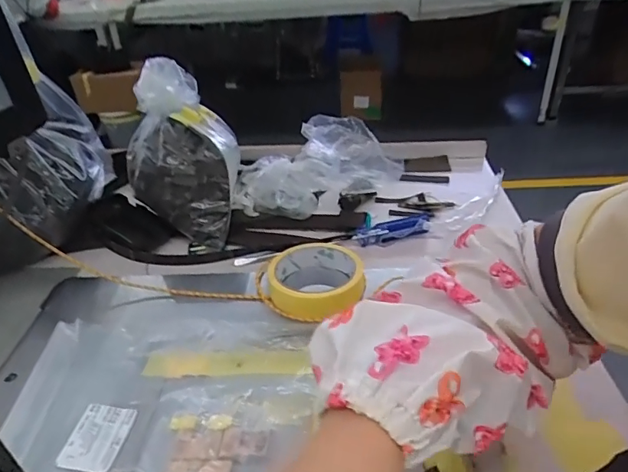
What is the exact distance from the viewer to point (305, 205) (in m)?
0.581

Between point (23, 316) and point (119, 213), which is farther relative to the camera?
point (119, 213)

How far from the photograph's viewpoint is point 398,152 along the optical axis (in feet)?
2.336

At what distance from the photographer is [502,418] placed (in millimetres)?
255

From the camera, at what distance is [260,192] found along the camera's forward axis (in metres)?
0.615

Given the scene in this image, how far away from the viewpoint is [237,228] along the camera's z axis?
1.882 feet

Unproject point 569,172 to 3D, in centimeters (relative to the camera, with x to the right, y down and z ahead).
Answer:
(130.5, -32.3, 239.4)

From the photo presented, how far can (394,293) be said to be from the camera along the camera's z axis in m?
0.310

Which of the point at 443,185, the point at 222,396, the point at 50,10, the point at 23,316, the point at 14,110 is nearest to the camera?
the point at 222,396

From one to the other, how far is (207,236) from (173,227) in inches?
2.04

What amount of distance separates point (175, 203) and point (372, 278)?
239 millimetres

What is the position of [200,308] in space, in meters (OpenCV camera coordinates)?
(-0.111, 0.071, 0.457)

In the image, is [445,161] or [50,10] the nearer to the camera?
[445,161]

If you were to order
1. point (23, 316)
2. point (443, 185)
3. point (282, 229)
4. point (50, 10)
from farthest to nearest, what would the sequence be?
point (50, 10), point (443, 185), point (282, 229), point (23, 316)

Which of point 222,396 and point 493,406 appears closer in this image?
point 493,406

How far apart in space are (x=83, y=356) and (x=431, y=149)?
21.23 inches

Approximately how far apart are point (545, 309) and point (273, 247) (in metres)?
0.301

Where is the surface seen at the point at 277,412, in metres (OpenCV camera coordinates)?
(-0.027, 0.132, 0.350)

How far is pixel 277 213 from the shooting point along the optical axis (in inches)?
22.92

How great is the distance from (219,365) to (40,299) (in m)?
0.224

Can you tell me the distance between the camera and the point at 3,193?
0.475 m

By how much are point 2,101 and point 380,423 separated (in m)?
0.405

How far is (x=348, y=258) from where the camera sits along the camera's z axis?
487mm
